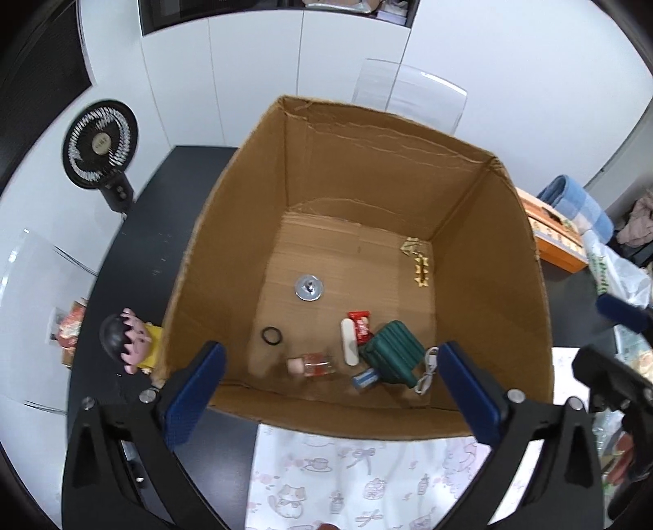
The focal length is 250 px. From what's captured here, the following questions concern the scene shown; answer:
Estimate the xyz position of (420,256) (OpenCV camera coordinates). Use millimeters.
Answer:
(149, -22, 403)

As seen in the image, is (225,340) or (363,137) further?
(363,137)

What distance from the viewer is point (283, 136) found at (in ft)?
0.900

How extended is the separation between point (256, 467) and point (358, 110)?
462mm

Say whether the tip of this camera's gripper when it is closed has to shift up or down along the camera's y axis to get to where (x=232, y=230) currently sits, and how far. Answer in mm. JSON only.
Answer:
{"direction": "up", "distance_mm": 69}

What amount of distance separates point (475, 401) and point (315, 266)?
1.036 feet

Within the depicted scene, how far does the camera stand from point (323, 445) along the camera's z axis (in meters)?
0.276

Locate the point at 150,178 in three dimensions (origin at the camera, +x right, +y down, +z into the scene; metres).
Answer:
(-0.412, -0.207, 0.435)

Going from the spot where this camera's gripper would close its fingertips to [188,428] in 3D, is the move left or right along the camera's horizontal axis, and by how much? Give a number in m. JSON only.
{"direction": "left", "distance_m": 0.053}

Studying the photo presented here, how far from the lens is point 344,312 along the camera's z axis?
1.143 ft

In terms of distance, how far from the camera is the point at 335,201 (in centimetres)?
38.6

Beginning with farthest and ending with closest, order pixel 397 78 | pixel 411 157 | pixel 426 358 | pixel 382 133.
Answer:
pixel 397 78, pixel 426 358, pixel 411 157, pixel 382 133

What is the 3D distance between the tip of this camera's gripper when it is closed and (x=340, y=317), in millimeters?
217

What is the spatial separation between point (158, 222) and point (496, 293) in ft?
1.790

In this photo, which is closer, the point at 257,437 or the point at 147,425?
the point at 147,425

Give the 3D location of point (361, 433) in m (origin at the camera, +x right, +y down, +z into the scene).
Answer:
(0.016, 0.087, 0.112)

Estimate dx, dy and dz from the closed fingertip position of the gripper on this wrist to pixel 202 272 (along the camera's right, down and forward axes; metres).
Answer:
(-0.089, -0.032, 0.027)

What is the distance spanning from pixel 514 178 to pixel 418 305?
1.384 meters

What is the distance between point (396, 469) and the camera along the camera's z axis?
267 millimetres

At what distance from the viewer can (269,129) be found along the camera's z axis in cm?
22.7

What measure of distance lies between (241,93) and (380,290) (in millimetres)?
1178

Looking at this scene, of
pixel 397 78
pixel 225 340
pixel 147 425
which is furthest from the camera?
pixel 397 78

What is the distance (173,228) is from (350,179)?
12.75 inches

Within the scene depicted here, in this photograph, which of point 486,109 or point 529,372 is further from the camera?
point 486,109

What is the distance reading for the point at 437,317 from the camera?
1.156 ft

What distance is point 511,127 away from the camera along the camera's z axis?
874mm

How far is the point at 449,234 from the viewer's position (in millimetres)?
359
